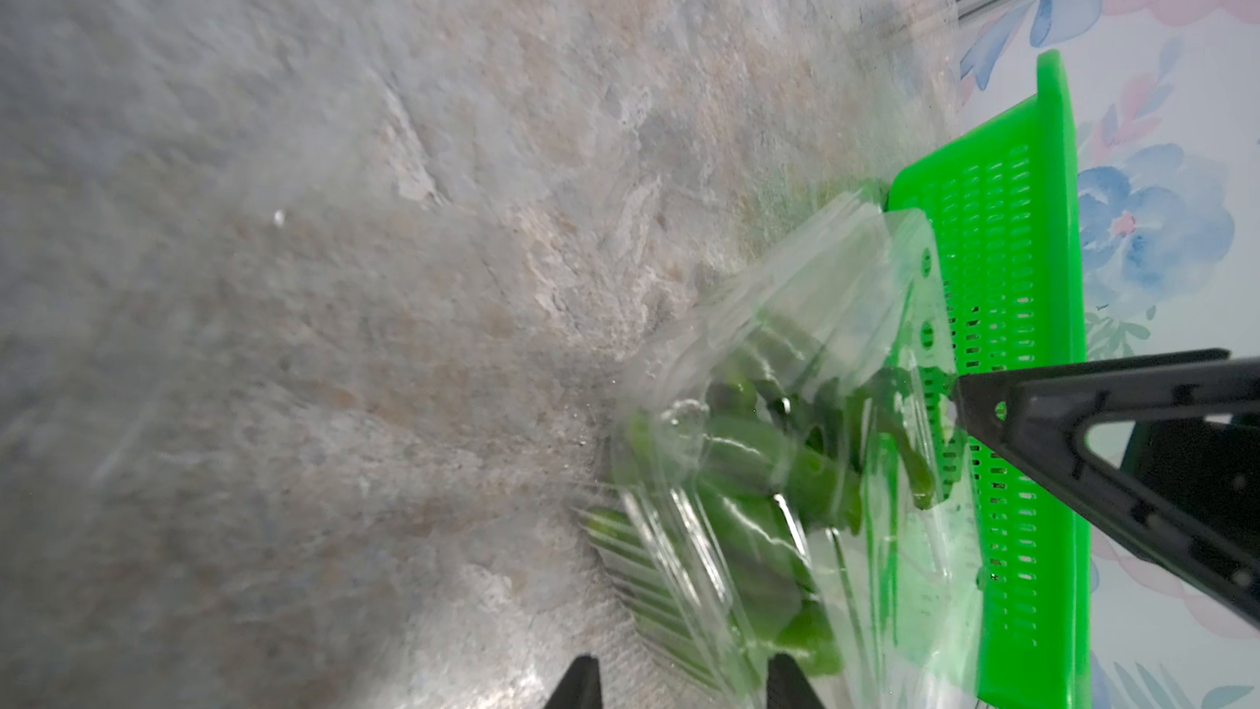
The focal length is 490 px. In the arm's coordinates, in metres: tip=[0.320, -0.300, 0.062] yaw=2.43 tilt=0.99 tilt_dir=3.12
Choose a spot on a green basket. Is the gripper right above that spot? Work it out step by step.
Green basket: pixel (992, 191)
Spot straight below the gripper: (546, 617)
Gap right in the picture ≈ 0.230 m
Gap up in the picture ≈ 0.170 m
Picture right, in the arm's axes = (cos(yaw), sin(yaw)) = (cos(2.43), sin(2.43)) = (-0.757, 0.653)
Picture up, in the arm's axes = (-sin(yaw), cos(yaw)) = (-0.653, -0.757)
Move = gap right × picture right + gap up × picture up = 0.230 × (-0.757, 0.653) + 0.170 × (-0.653, -0.757) = (-0.285, 0.022) m
New position = tip + move = (0.320, -0.300) + (-0.285, 0.022) = (0.035, -0.278) m
Length of the move = √((-0.285)² + 0.022²) = 0.286 m
Lined up (within 0.02 m)? 0.286 ≥ 0.02, so no
